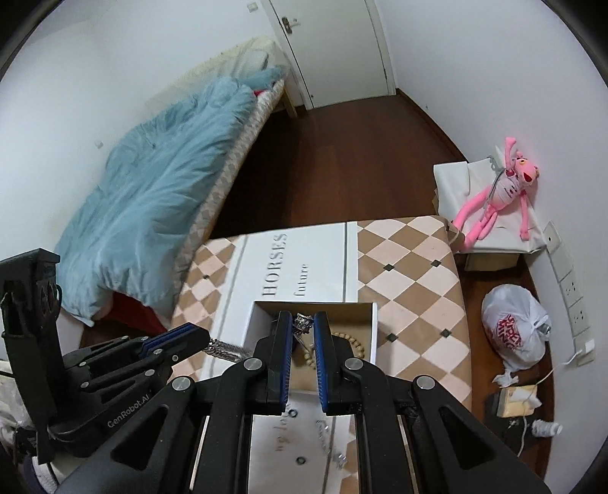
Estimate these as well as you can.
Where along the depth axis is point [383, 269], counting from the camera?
374 mm.

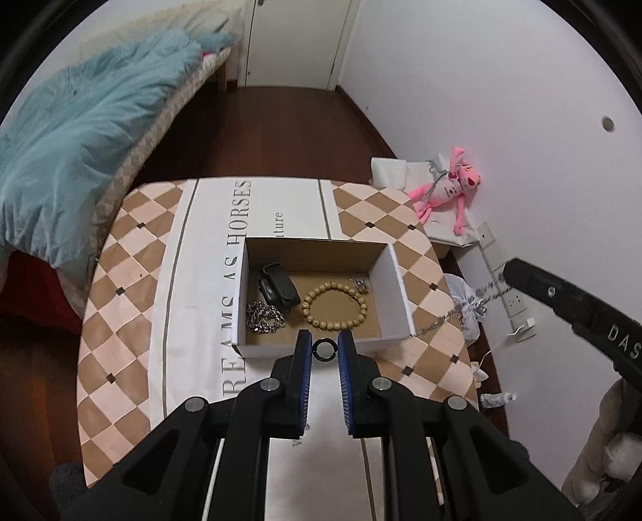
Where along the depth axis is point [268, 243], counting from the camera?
270 mm.

